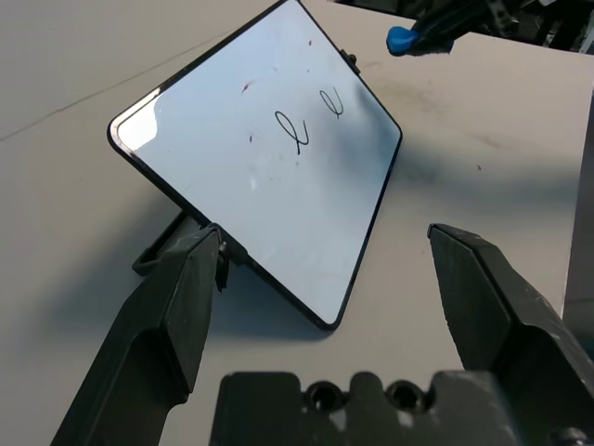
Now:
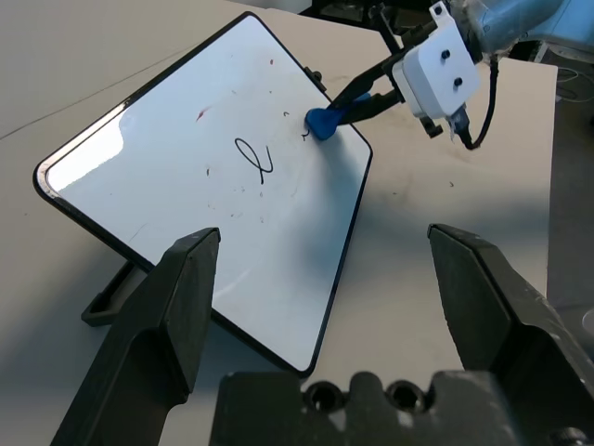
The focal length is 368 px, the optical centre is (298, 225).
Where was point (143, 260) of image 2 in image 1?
[195, 210]
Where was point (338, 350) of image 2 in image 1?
[362, 310]
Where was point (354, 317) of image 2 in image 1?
[378, 282]
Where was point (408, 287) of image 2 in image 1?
[431, 259]
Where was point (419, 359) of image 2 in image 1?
[438, 323]
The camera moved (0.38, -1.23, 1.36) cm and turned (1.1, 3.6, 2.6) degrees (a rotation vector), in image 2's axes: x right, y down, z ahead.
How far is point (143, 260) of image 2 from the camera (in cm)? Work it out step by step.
In image 1: (195, 210)
Lens distortion: small
With the camera's turn undone = (195, 210) rotated by (-1.1, -3.6, -2.6) degrees = (169, 222)
Shift in y = 222 − 260 = -38 px
Pixels from centre = 222 − 225 = -3 px
Depth = (focal length × move down − pixels from centre × move ahead) / shift = (368 × (-1.23) − (-3) × 1.36) / (-38) = (-452.64 − (-4.08)) / (-38) = -448.56 / (-38) = 11.8 cm
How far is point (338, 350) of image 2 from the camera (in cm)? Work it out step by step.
In image 1: (362, 310)
Lens distortion: small
With the camera's turn undone = (362, 310) rotated by (-1.1, -3.6, -2.6) degrees = (343, 314)
Shift in y = 314 − 350 = -36 px
Pixels from centre = 314 − 225 = 89 px
Depth = (focal length × move down − pixels from centre × move ahead) / shift = (368 × (-1.23) − 89 × 1.36) / (-36) = (-452.64 − 121.04) / (-36) = -573.68 / (-36) = 15.9 cm
